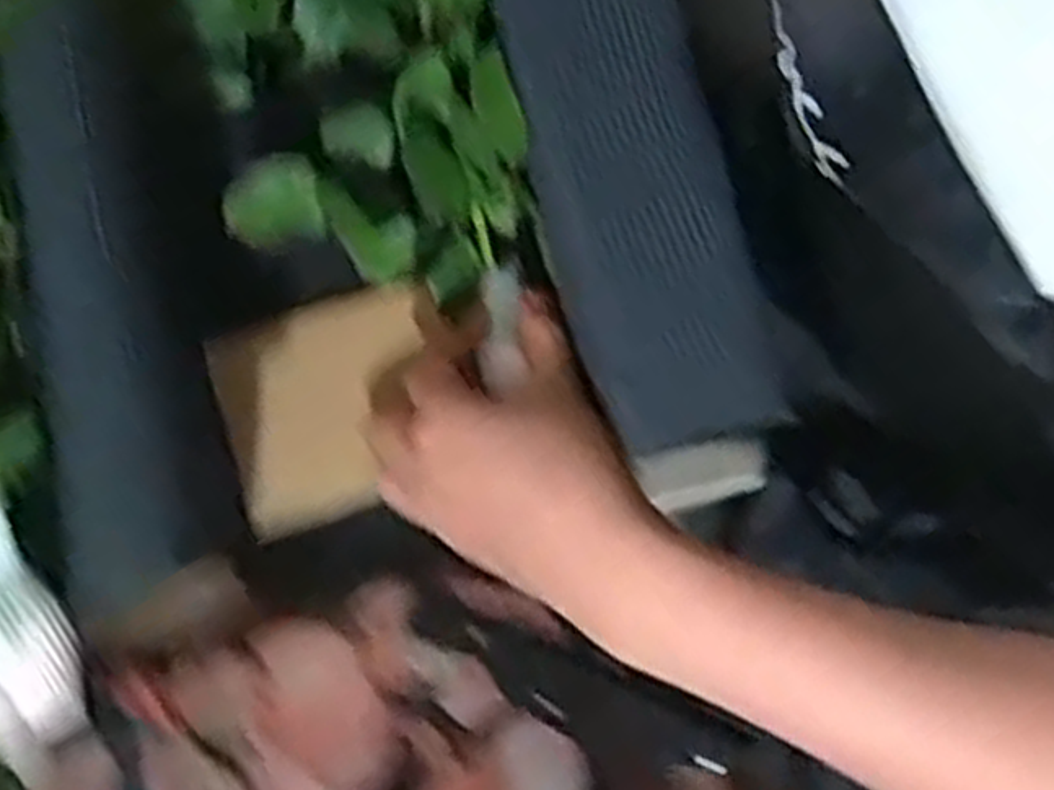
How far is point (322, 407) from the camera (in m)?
0.512
